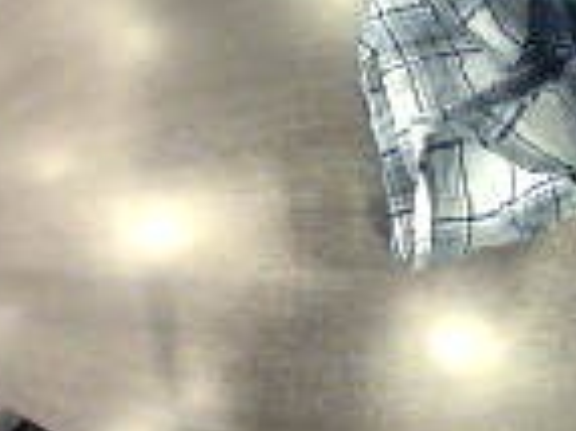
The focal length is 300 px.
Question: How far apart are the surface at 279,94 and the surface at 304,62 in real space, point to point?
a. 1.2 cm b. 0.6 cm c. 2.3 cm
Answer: c. 2.3 cm

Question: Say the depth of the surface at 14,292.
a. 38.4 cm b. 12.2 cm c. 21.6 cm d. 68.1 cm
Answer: c. 21.6 cm

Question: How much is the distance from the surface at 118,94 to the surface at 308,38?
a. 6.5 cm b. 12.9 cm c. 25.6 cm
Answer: b. 12.9 cm

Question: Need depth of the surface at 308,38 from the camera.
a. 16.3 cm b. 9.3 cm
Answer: a. 16.3 cm

